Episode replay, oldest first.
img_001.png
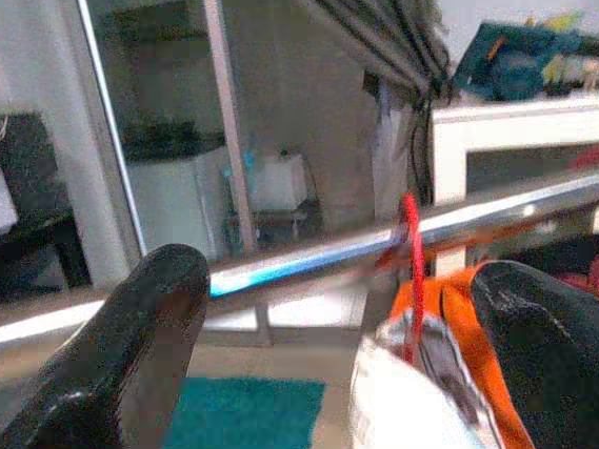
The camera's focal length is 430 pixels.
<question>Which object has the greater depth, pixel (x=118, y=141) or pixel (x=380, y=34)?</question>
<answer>pixel (x=118, y=141)</answer>
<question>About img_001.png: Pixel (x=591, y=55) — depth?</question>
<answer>around 85.2 centimeters</answer>
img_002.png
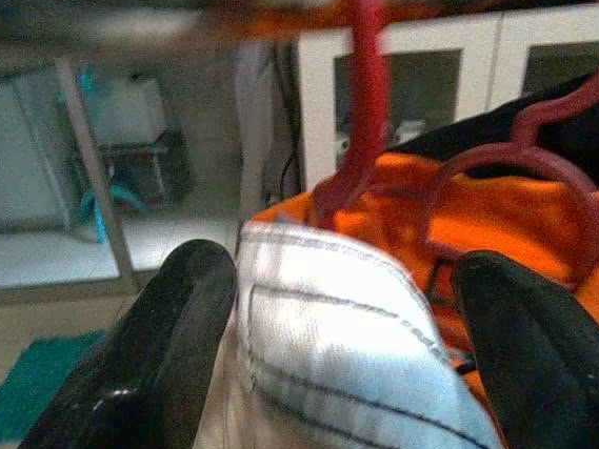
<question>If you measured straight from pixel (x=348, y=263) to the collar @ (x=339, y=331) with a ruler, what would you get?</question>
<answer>around 2.0 centimeters</answer>
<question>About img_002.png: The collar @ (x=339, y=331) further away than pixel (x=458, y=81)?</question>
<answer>no</answer>
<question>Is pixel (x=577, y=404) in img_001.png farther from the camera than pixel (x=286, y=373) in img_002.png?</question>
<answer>no</answer>
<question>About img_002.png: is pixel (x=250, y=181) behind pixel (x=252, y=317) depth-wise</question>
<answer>yes</answer>
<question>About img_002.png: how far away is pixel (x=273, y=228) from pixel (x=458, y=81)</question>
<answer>around 79.2 centimeters</answer>
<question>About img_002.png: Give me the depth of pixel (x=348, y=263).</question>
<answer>around 10.8 centimeters</answer>
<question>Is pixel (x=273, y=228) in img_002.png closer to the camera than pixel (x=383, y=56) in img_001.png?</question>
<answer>yes</answer>
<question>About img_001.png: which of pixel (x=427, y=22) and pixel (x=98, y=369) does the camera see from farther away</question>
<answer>pixel (x=427, y=22)</answer>
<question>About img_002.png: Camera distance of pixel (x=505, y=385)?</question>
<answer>around 7.6 centimeters</answer>
